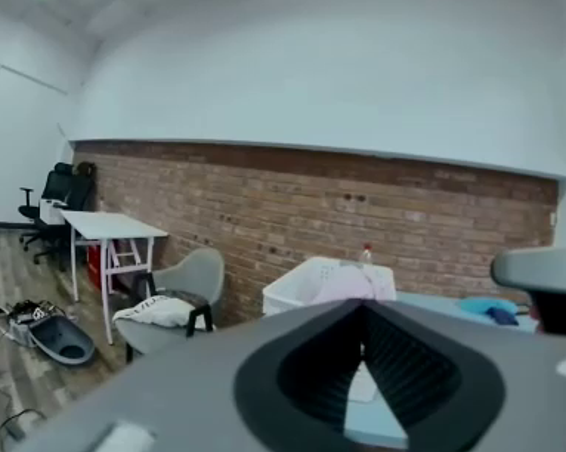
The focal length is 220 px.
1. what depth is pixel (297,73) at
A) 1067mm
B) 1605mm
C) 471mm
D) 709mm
A)
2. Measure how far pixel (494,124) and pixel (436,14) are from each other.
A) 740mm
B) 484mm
A)
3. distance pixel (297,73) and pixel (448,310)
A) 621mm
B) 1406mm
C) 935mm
B)
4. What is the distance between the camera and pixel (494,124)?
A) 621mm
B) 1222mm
A)
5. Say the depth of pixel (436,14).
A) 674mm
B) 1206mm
A)
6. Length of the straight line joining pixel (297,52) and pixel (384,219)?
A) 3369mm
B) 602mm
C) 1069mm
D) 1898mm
C)
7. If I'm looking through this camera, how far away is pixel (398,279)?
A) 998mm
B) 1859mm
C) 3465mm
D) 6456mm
A)
